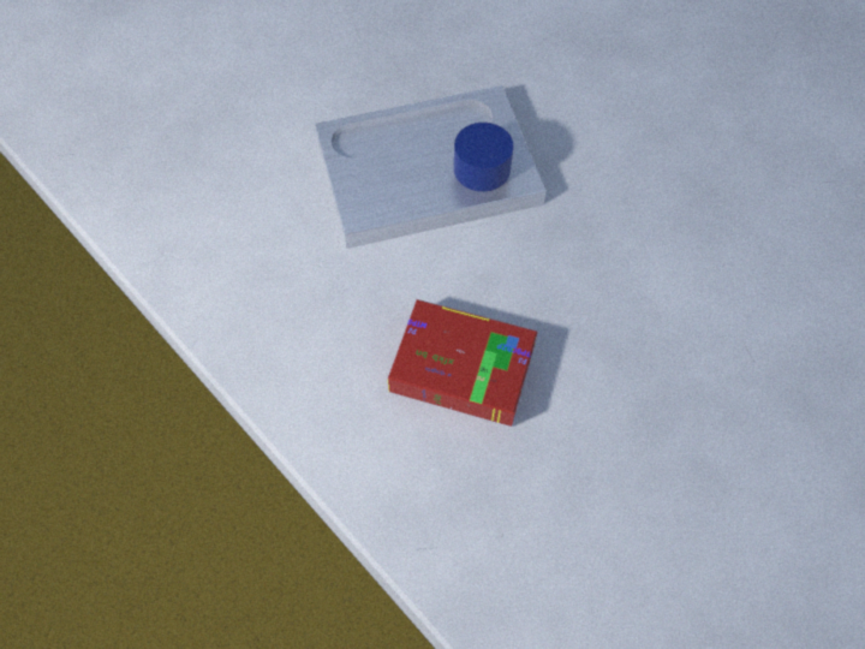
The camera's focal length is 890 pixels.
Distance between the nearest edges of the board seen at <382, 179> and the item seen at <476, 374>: 46 mm
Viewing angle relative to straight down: 29 deg
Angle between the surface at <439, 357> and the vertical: 90 deg
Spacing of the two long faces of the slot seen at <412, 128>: 23 mm
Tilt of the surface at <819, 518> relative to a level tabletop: 0 deg
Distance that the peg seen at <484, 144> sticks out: 19 mm
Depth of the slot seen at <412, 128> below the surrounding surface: 4 mm
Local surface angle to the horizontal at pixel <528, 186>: 1 deg
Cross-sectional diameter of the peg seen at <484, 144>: 29 mm
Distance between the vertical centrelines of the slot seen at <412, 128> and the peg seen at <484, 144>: 45 mm
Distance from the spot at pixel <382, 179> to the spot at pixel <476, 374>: 119 mm
